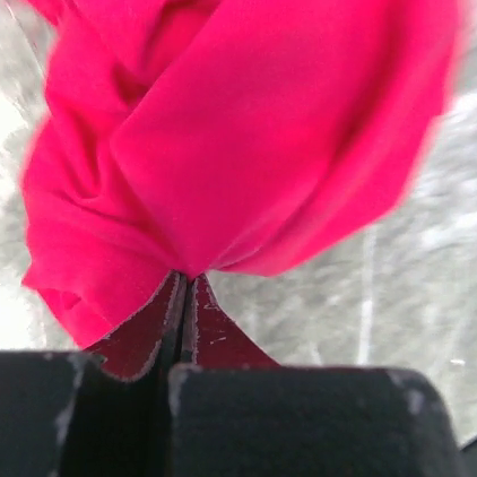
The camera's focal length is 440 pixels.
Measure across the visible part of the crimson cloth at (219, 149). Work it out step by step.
Physical size ~ 17.4 cm
Opposite edges: (32, 149), (424, 149)
Size in pixels = 424 - 32 = 392 px
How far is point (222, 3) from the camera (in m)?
0.136
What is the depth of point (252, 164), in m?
0.165
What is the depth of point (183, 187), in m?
0.161
